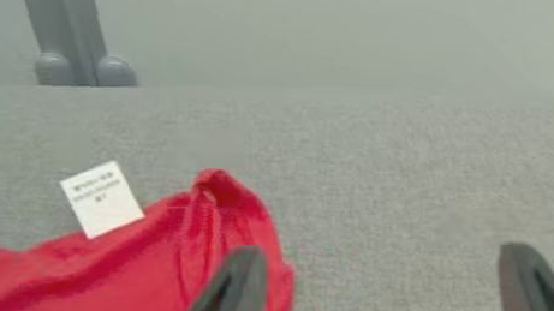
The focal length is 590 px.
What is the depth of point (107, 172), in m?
0.296
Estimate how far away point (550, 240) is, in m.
0.303
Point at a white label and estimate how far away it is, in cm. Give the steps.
Position in the image: (100, 196)
Edge pixels: (74, 213), (128, 186)
Size in the image = √((128 - 74)² + (213 - 186)²) = 60 px
Physical size ≈ 2.7 cm
Depth = focal length · physical size / size in the image = 590 · 2.7 / 60 = 26.6 cm
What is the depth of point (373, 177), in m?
0.329
